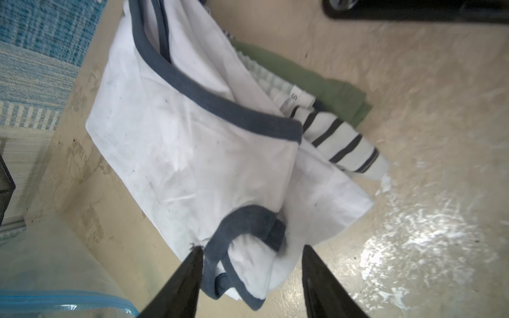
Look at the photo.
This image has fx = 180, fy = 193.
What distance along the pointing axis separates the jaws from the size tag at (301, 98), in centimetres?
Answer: 9.7cm
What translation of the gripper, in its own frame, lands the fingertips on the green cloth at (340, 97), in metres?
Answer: Right: 0.077m; up: 0.061m; forward: 0.102m
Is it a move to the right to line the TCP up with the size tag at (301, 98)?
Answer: Yes
